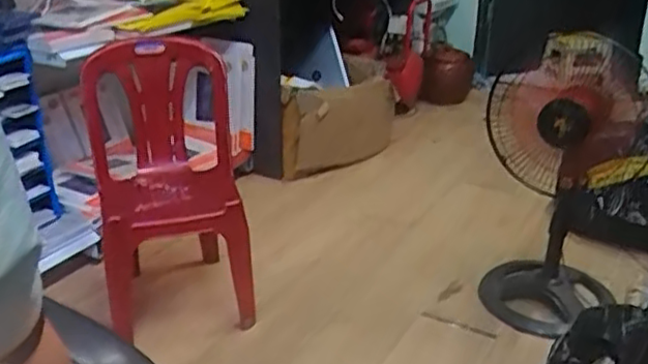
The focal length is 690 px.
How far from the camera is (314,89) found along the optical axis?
2352 mm

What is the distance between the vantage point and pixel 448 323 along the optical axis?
164.2 centimetres

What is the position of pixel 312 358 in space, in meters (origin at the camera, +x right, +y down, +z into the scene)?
(-0.030, 0.440, 1.717)

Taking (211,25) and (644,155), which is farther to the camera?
(211,25)

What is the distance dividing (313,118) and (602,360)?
1526 mm

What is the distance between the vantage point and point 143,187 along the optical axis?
5.542ft

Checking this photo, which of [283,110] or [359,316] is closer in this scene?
[359,316]

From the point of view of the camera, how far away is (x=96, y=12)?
1.791 m

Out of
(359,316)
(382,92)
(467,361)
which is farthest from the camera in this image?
(382,92)

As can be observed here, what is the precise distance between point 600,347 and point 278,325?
2.985 ft

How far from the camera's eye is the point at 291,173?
7.903ft

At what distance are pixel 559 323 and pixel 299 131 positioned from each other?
107.7 centimetres

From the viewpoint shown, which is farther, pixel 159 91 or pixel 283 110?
pixel 283 110

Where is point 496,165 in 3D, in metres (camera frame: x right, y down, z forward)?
(0.537, -0.050, 2.145)

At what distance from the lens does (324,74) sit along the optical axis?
2.818m

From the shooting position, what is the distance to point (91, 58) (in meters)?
1.742

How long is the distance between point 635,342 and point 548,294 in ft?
2.129

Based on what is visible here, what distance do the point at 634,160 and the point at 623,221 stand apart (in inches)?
7.86

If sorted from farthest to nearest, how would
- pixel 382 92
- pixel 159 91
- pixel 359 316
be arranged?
1. pixel 382 92
2. pixel 359 316
3. pixel 159 91

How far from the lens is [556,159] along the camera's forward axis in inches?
53.76

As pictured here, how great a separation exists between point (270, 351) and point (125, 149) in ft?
2.973

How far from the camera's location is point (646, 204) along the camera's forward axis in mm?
1807

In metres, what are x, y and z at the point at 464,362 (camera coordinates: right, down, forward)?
(0.311, 0.401, 1.530)
